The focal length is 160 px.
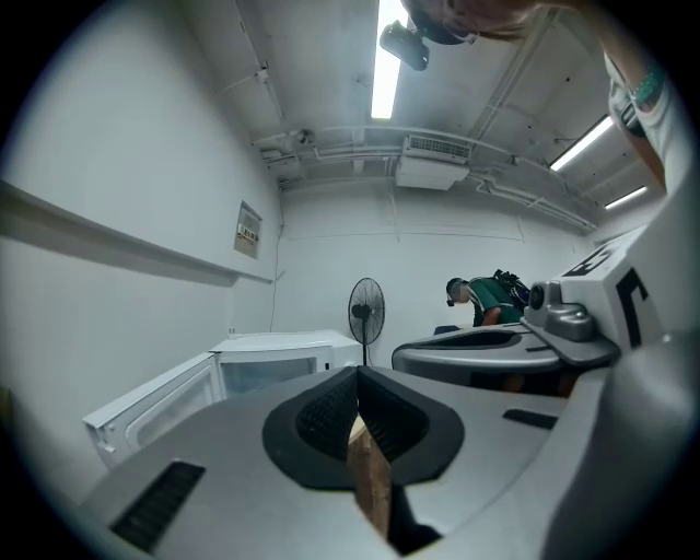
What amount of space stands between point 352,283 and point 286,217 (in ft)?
4.79

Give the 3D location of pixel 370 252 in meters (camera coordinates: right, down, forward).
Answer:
(0.239, -0.420, 2.237)

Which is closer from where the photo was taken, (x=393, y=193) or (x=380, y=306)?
(x=380, y=306)

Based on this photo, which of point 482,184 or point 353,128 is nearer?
point 353,128

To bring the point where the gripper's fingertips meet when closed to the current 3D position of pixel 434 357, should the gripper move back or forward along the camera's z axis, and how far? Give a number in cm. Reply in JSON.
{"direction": "back", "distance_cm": 2.0}

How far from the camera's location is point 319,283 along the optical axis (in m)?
2.19

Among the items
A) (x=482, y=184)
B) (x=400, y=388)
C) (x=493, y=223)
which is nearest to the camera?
(x=400, y=388)

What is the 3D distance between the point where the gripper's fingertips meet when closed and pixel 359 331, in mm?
1944

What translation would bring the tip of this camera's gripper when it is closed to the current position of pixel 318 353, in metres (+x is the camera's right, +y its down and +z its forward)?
(-0.109, 0.159, 0.356)

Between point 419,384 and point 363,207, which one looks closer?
point 419,384

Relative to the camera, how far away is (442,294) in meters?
2.11

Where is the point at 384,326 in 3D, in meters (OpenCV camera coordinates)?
(0.411, 0.572, 2.091)

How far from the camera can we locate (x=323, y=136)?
164.4cm

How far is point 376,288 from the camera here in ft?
6.46

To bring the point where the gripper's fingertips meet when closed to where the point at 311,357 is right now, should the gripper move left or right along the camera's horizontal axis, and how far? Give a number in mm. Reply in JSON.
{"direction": "left", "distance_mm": 131}

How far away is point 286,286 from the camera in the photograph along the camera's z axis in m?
2.19

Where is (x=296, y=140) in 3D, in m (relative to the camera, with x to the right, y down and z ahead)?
(-0.673, -1.718, 1.573)

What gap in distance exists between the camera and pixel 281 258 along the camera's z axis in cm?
225.3

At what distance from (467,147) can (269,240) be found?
2.85 metres

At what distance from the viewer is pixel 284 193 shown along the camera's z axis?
2388mm

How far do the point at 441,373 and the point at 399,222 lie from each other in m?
2.46

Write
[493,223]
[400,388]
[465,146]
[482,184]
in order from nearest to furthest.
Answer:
[400,388]
[465,146]
[482,184]
[493,223]

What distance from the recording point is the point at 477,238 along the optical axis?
2197 millimetres

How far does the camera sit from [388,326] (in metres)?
2.09

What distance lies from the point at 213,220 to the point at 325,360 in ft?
4.75

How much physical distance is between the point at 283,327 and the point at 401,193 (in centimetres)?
263.2

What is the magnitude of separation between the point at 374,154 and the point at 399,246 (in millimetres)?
1309
